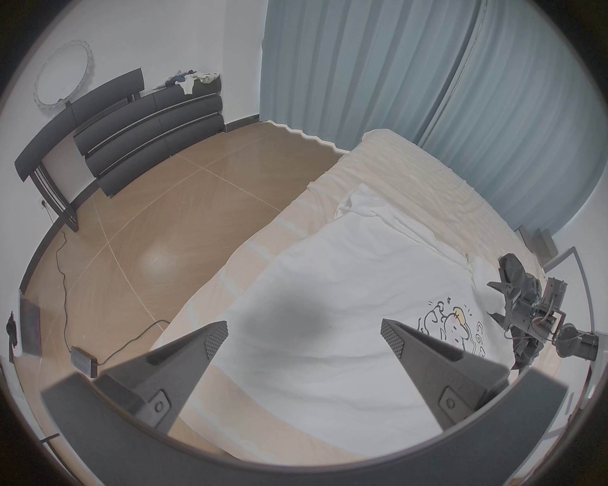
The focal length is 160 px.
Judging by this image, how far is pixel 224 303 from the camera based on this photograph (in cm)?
21.7

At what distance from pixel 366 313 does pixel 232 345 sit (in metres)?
0.199

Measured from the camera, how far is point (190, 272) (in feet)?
2.061

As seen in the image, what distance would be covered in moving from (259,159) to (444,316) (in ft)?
4.403

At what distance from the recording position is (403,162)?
0.602 metres

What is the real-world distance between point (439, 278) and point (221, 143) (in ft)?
5.486

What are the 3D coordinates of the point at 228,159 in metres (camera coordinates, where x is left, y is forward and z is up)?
(0.567, 1.097, 0.632)

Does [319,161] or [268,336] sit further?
[319,161]

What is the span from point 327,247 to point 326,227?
0.047 meters

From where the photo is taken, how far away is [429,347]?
1.95 inches

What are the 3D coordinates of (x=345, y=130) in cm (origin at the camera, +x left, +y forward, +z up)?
(-38.5, 130.2, 102.7)

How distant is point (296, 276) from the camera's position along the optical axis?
0.252m

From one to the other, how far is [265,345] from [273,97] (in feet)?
6.513

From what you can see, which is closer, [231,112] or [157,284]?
[157,284]

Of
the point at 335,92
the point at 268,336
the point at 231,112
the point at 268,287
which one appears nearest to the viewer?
the point at 268,336

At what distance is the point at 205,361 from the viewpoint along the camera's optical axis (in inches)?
2.62

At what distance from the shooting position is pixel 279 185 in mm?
1015

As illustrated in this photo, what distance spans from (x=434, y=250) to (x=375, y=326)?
27.2cm

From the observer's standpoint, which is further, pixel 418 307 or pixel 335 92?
pixel 335 92

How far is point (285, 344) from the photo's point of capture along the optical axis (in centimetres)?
19.3

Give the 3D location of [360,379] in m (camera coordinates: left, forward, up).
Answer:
(-0.079, 0.178, -0.190)

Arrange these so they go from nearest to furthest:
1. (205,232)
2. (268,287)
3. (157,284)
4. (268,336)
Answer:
(268,336)
(268,287)
(157,284)
(205,232)

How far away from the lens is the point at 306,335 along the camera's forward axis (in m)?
0.205
